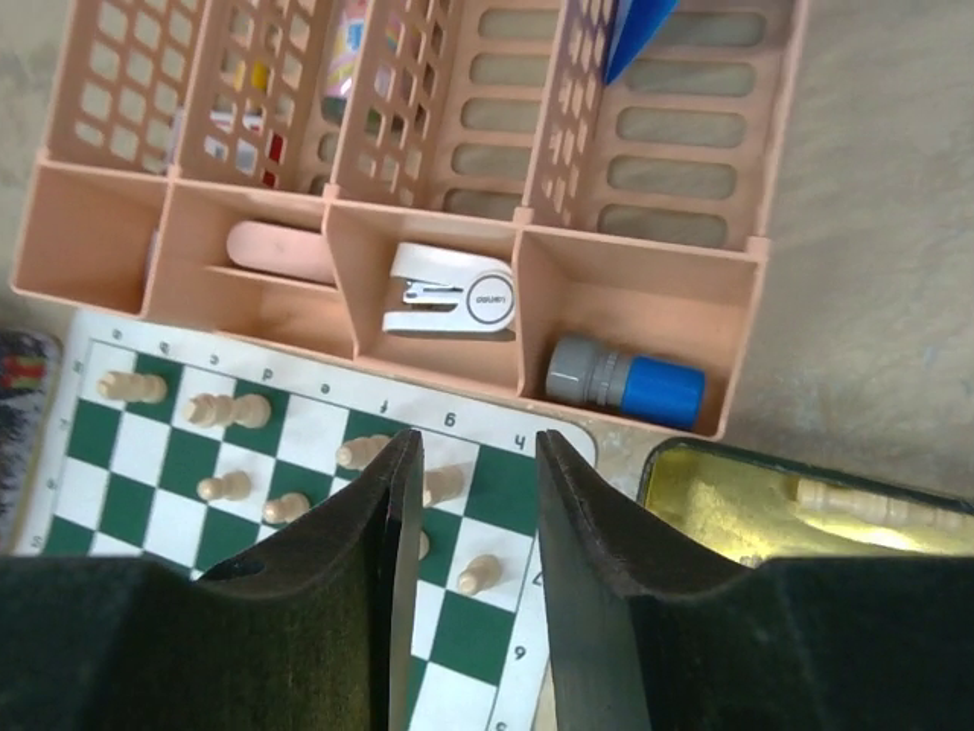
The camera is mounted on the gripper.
From the wrist camera view, how far is the blue-capped grey tube at (627, 381) from the fingertips?

~0.143m

Do we move right or left to line up with the white stapler at (443, 291)?

Left

Please estimate how far the white stapler at (443, 291) lies ahead of the gripper tips along its pointing axis.

~0.125m

